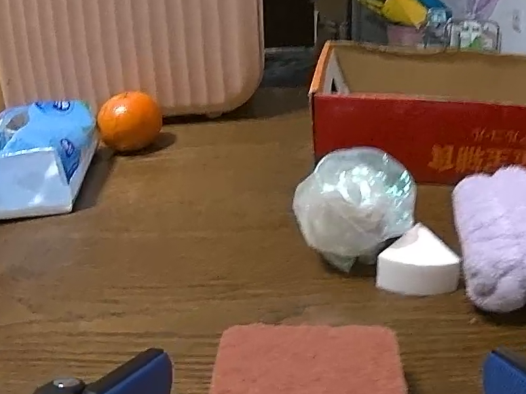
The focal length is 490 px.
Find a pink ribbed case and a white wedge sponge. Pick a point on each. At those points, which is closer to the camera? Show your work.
Pink ribbed case: at (129, 9), depth ≈ 42.9 cm
White wedge sponge: at (417, 261), depth ≈ 25.3 cm
Depths: 25.3 < 42.9
Closer to the camera: white wedge sponge
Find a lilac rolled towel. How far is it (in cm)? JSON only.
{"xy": [509, 245], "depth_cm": 22.3}
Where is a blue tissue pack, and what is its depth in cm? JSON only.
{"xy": [24, 163], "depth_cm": 31.2}
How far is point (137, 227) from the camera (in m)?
0.324
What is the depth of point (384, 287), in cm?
26.6
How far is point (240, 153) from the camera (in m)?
0.431
